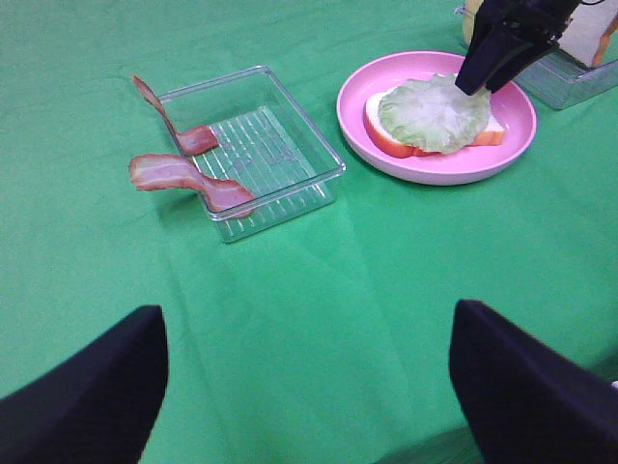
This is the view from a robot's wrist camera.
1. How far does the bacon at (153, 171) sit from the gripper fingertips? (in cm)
The bacon at (153, 171) is 32.0 cm away.
